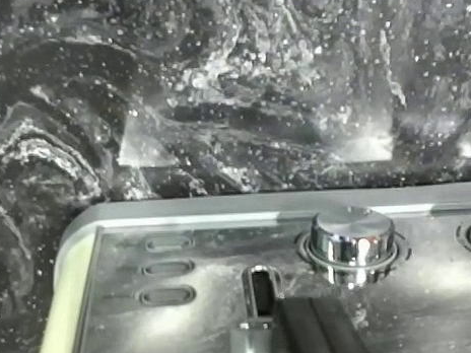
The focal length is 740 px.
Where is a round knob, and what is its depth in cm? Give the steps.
Position in the image: (351, 235)
Edges: (309, 236), (394, 236)
Apparent size = 394 - 309 = 85 px
Actual size ≈ 2.8 cm
Distance from the camera = focal length · actual size / apparent size = 740 · 2.8 / 85 = 24.4 cm
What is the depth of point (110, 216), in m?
0.28
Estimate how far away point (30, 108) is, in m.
0.29
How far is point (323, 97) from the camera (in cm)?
28.9
